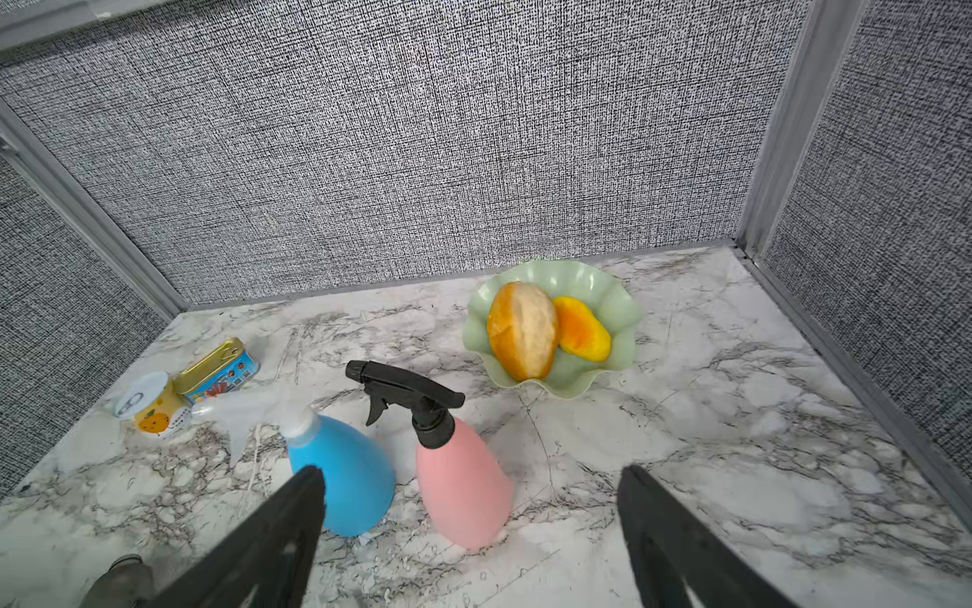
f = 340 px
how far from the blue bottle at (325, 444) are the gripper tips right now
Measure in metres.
~0.267 metres
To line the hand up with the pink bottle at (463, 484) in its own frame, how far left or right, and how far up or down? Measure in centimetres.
left 1.0 centimetres and down 17.6 centimetres
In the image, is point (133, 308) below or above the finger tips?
above
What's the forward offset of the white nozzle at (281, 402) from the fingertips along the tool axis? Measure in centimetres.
~15.4 centimetres
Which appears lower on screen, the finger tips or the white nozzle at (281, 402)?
the finger tips
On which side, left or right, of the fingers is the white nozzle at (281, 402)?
left
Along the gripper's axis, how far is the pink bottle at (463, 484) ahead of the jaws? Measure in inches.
~5.1 inches
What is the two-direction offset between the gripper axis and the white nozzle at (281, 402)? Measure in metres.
left 0.163 metres and down 0.114 metres
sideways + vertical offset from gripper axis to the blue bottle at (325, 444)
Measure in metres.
left 0.138 metres and down 0.165 metres
